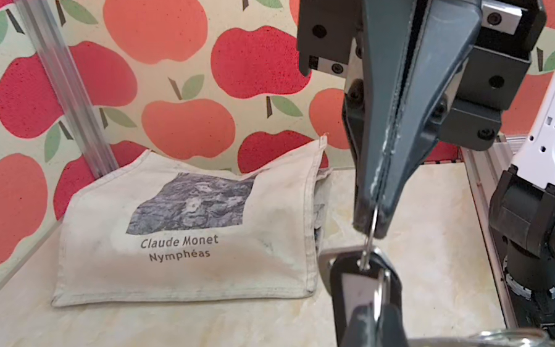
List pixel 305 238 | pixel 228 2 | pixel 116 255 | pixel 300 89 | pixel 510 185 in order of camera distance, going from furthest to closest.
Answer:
1. pixel 300 89
2. pixel 228 2
3. pixel 116 255
4. pixel 305 238
5. pixel 510 185

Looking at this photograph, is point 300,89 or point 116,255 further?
point 300,89

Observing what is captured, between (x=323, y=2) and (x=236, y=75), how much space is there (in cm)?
65.0

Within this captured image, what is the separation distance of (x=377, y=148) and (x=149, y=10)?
0.740 metres

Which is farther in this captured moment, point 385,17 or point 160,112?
point 160,112

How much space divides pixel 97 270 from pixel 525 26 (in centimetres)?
63.6

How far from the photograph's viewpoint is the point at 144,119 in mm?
906

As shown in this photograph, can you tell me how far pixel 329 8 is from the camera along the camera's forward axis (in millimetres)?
165

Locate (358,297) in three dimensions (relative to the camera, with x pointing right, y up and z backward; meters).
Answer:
(0.023, -0.031, -0.119)

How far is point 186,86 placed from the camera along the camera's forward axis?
0.838 meters

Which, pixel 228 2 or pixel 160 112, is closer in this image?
pixel 228 2

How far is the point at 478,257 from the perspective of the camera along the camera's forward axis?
1.809 ft

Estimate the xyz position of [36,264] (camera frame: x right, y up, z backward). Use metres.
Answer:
(-0.352, -0.117, -0.778)

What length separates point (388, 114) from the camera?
0.417ft

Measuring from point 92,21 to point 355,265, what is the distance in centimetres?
82.2

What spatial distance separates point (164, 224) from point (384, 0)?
0.552 meters

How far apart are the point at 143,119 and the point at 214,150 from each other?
148mm

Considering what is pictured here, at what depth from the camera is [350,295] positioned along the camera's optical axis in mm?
121

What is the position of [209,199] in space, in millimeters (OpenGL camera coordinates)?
(-88, -28, -647)

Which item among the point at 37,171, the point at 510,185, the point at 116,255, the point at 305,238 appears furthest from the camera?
the point at 37,171

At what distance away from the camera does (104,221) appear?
0.669m

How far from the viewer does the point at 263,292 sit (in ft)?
1.984

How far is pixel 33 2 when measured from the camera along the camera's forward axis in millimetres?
786
